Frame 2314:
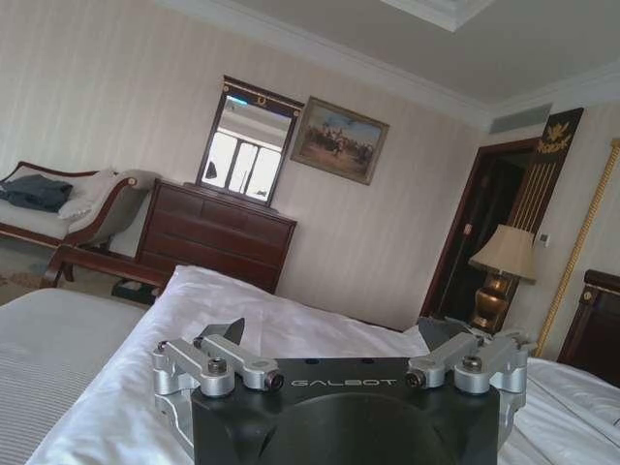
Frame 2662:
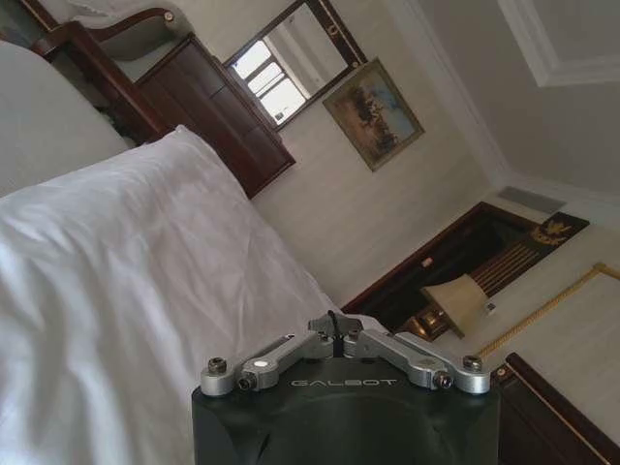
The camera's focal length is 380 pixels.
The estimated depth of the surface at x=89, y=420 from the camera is 0.3 m.
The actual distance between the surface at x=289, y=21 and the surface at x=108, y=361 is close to 3.3 m.
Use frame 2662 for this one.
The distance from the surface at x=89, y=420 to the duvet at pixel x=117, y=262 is 0.2 m.
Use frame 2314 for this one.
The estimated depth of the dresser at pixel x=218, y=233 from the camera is 3.1 m.
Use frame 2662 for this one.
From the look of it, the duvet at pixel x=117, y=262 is 0.5 m from the camera.
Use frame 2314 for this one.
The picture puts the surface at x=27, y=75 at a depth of 3.1 m.
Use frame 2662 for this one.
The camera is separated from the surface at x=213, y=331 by 0.5 m.
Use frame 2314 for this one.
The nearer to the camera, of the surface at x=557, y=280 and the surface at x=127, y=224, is the surface at x=557, y=280.
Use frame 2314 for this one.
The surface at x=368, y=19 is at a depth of 2.8 m.
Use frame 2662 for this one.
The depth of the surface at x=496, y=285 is 2.8 m.
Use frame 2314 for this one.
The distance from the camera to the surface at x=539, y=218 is 2.7 m.
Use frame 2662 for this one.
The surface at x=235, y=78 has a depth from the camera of 3.1 m.
